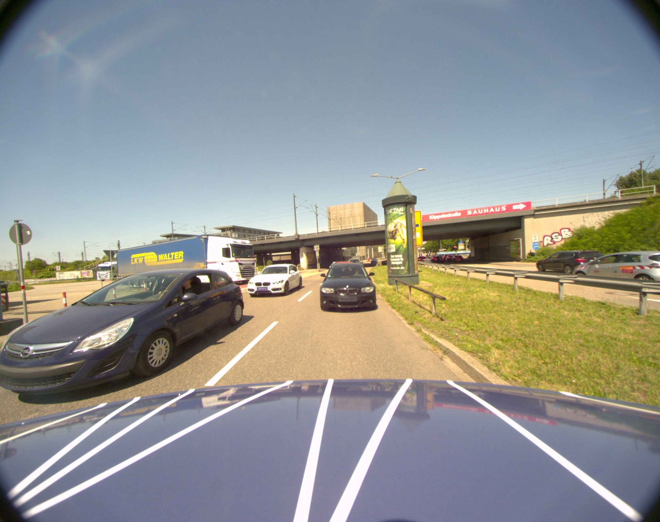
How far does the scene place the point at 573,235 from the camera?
26.3 m

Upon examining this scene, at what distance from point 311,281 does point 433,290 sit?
1074cm

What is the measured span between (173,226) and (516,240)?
78.2m

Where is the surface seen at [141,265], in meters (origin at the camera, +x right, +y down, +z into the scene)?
(-18.36, 0.22, 22.37)

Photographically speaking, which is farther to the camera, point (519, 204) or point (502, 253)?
point (502, 253)

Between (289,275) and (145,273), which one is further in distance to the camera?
(145,273)

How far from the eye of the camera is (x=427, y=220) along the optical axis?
35.3 meters

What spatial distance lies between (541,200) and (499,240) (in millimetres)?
11380

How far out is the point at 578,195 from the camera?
2740cm

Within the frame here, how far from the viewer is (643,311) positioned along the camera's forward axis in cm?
606

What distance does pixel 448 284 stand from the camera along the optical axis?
1181 centimetres

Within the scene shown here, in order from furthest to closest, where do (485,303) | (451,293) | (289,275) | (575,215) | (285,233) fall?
(285,233) > (575,215) > (289,275) > (451,293) > (485,303)

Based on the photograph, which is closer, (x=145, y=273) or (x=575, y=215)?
(x=145, y=273)

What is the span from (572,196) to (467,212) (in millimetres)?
10886

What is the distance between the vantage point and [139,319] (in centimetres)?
328

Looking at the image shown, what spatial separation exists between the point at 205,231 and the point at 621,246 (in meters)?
87.2

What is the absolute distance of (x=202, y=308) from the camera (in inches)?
174

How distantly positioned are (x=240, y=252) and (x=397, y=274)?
13.6m

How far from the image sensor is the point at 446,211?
33.9 m

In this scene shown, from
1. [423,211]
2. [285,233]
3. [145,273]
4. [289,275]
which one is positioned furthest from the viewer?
[285,233]

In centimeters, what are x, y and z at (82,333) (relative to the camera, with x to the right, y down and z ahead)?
(-312, 87, 291)

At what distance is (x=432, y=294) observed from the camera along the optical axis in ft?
30.4

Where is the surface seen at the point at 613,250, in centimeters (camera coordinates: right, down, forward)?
(2629, -125, 2157)
